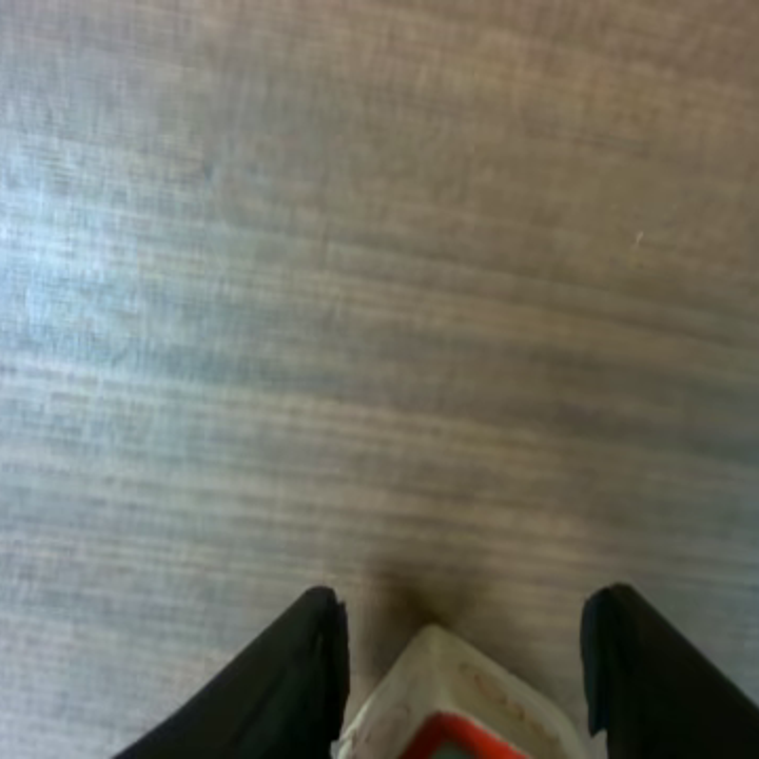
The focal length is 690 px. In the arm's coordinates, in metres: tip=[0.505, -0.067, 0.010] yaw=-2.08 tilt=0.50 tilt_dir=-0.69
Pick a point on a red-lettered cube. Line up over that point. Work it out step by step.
Red-lettered cube: pixel (458, 726)
Spot straight below the gripper: (456, 582)
Error right in the image ≈ -0.001 m
Error up in the image ≈ -0.012 m
Image right, in the arm's axes = (cos(yaw), sin(yaw)) = (cos(-2.08), sin(-2.08)) = (-0.487, -0.873)
Image up, in the arm's axes = (-sin(yaw), cos(yaw)) = (0.873, -0.487)
Move = error right · image right + error up · image up = -0.001 · (-0.487, -0.873) + (-0.012) · (0.873, -0.487) = (-0.010, 0.007) m
Target = tip + move = (0.505, -0.067) + (-0.010, 0.007) = (0.495, -0.060) m
Distance to move = √((-0.010)² + 0.007²) = 0.012 m
Lined up already (within 0.02 m)? 0.012 < 0.02, so yes
